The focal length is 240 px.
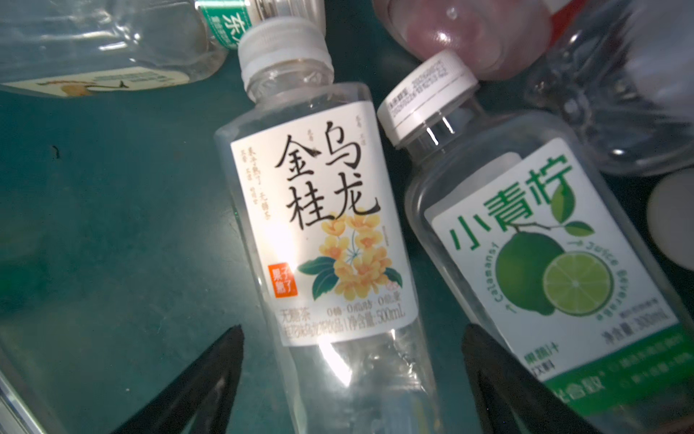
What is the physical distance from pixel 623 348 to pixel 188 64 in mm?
201

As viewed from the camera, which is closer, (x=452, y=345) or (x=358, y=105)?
(x=358, y=105)

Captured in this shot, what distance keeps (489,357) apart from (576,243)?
0.158 feet

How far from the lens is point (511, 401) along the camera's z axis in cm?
6.8

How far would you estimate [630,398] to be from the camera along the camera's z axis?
3.51 inches

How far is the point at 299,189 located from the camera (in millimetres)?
89

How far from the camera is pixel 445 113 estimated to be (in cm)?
9.2

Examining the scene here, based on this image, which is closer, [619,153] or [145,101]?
[619,153]

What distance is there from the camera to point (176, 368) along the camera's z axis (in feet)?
0.588

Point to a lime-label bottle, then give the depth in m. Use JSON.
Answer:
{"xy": [544, 255], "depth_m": 0.087}

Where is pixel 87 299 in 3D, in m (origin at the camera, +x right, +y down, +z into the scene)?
(-0.199, 0.070, 0.186)

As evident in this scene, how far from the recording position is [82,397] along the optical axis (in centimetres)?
20.1

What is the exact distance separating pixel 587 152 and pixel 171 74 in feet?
0.572

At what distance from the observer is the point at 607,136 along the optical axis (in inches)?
3.24

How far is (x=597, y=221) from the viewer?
83 millimetres

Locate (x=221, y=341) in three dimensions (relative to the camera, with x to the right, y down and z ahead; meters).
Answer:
(-0.043, 0.045, 0.083)

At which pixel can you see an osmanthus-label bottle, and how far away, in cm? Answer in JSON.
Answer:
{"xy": [322, 225], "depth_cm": 8.8}

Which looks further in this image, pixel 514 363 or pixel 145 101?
pixel 145 101

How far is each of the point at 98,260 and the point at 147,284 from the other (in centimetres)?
4.4
